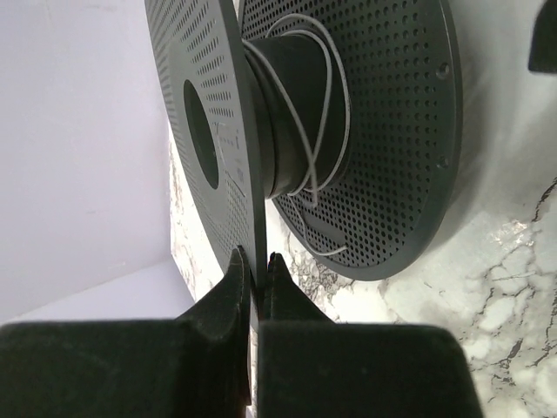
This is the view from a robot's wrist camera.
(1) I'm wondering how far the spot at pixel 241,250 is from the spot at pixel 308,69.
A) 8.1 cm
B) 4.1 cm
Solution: A) 8.1 cm
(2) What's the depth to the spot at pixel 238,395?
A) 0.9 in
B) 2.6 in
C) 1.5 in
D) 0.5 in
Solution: B) 2.6 in
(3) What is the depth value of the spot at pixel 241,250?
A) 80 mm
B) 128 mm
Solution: B) 128 mm
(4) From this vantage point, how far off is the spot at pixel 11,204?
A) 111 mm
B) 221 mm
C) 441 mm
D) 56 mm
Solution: C) 441 mm
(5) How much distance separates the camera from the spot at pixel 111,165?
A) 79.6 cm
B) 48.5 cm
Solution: B) 48.5 cm
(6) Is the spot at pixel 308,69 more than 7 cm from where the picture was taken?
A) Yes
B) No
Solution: A) Yes
